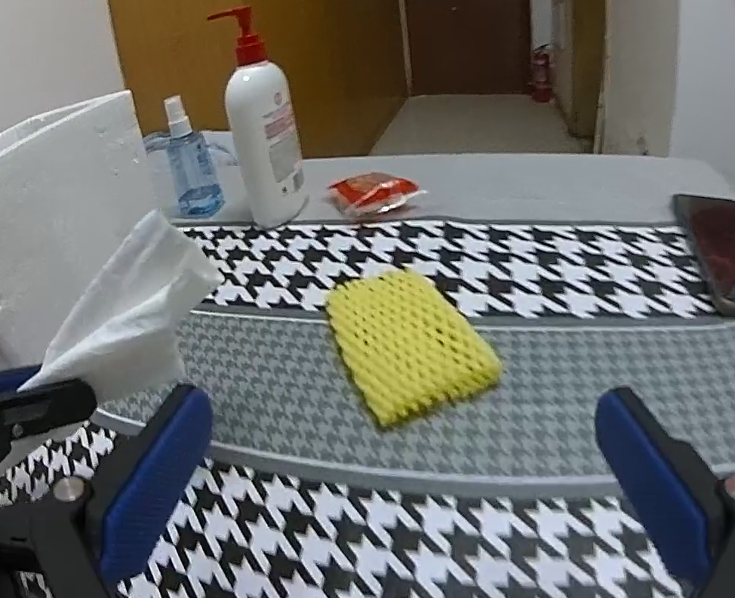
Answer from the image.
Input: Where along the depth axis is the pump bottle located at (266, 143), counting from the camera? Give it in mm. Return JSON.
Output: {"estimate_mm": 370}
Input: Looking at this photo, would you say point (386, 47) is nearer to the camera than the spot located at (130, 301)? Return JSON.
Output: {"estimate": false}
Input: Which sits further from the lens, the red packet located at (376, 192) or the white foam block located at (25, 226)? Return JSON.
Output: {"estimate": "red packet"}
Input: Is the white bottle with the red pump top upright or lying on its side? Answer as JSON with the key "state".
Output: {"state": "upright"}
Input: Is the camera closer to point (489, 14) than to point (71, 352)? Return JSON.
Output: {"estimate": false}
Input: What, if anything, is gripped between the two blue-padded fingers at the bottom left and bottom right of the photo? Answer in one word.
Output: Nothing
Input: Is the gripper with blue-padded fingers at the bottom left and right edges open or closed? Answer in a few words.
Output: It is open
